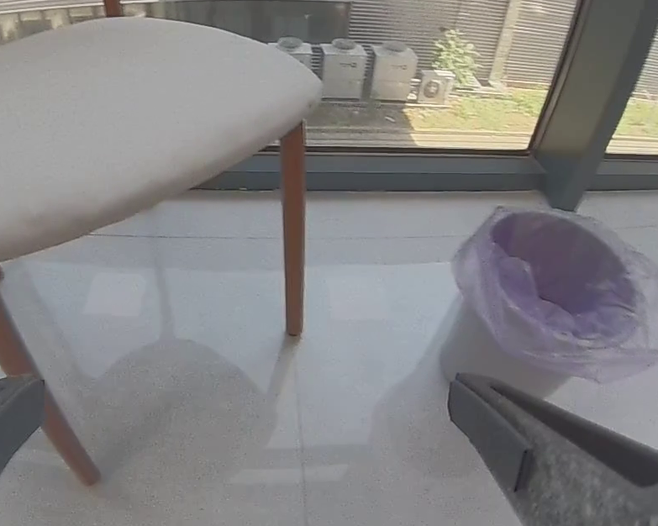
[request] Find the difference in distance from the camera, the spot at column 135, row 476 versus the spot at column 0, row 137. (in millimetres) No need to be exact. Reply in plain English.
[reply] About 261 millimetres.
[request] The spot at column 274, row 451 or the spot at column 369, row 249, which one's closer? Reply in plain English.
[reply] The spot at column 274, row 451 is nearer.
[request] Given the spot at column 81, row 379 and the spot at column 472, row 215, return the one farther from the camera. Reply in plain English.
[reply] My answer is the spot at column 472, row 215.
